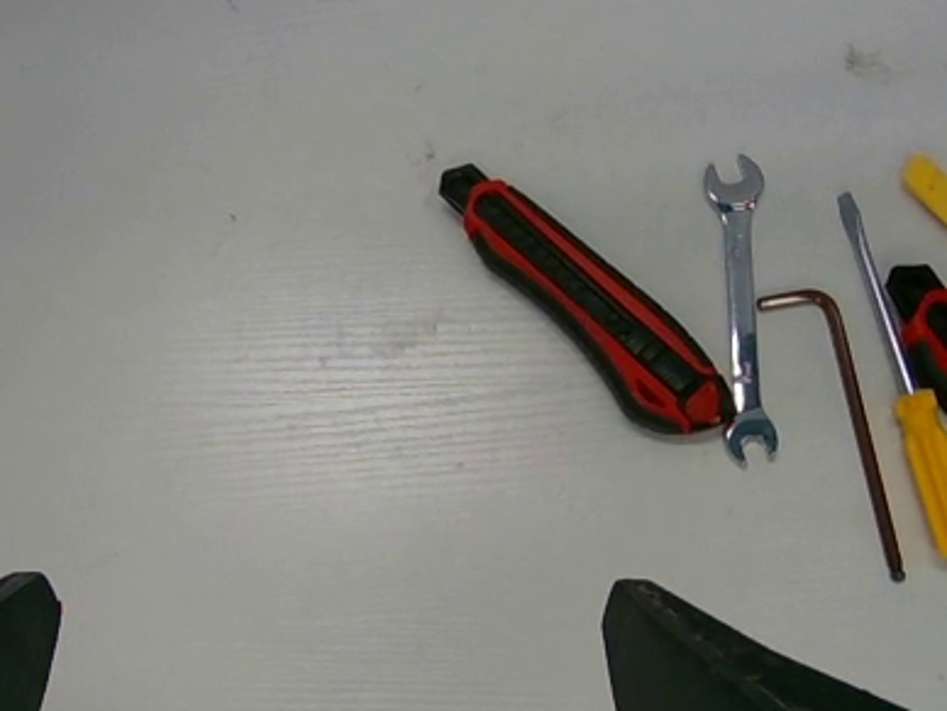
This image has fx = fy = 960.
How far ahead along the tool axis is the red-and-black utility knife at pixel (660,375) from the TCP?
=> 199 millimeters
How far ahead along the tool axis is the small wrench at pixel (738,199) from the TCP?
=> 277 millimeters
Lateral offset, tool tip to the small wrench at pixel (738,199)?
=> 167 millimeters to the right
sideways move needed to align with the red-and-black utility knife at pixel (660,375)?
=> 125 millimeters to the right
